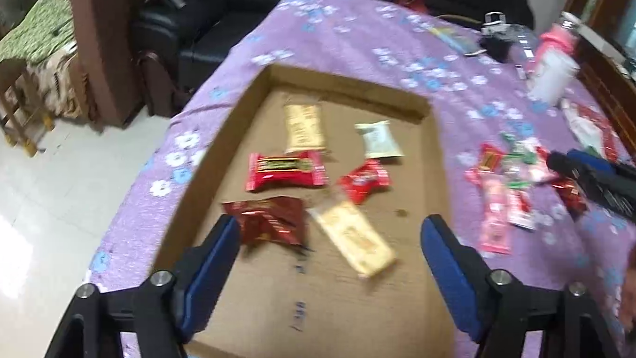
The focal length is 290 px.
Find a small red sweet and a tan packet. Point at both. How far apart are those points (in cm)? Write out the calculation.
Small red sweet: at (363, 181), depth ≈ 25.5 cm
Tan packet: at (304, 127), depth ≈ 29.4 cm
Gap in the image plane ≈ 7.5 cm
Depth gap = 29.4 - 25.5 = 3.9 cm
Total distance = √(gap in the image plane² + depth gap²) = √(7.5² + 3.9²) = 8.5 cm
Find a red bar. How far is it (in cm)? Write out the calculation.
Position in the image: (286, 170)
Opposite edges: (248, 173), (324, 168)
Size in pixels = √((324 - 248)² + (173 - 168)²) = 76 px
Physical size ≈ 6.8 cm
Depth = focal length · physical size / size in pixels = 290 · 6.8 / 76 = 25.9 cm
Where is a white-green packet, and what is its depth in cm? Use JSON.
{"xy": [377, 140], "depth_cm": 29.1}
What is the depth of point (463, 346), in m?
0.17
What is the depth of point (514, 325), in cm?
5.1
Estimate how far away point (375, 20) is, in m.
0.57
